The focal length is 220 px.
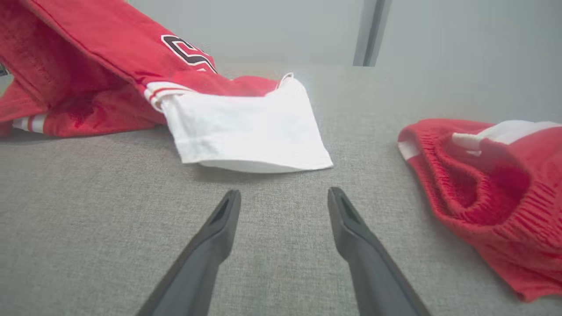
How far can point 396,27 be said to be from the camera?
0.593m

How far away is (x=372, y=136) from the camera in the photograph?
0.214 metres

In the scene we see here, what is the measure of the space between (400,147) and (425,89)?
17.9cm

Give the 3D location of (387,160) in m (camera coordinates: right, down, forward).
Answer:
(0.095, -0.014, 0.191)

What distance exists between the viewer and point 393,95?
0.284m

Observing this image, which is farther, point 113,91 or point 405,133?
point 113,91

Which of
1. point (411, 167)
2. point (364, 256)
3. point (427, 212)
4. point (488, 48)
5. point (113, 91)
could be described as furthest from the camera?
point (488, 48)

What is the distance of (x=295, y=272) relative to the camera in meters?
0.134

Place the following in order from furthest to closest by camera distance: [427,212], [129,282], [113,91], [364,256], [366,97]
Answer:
1. [366,97]
2. [113,91]
3. [427,212]
4. [129,282]
5. [364,256]

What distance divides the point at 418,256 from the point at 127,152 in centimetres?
25.1

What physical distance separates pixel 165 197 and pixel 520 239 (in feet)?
0.712

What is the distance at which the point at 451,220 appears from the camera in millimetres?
128

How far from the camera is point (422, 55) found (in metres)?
0.634

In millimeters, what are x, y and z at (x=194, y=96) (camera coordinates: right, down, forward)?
(-61, -57, 153)

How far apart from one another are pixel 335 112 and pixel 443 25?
24.33 inches

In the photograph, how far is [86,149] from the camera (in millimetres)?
203

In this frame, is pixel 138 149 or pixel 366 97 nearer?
pixel 138 149

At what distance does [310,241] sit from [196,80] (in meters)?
0.164

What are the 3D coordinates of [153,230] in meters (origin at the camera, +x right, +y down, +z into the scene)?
(-0.089, 0.039, 0.151)

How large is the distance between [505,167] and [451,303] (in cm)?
8.9

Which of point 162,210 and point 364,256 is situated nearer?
point 364,256

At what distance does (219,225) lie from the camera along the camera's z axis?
0.276 feet

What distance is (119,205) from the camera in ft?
0.535
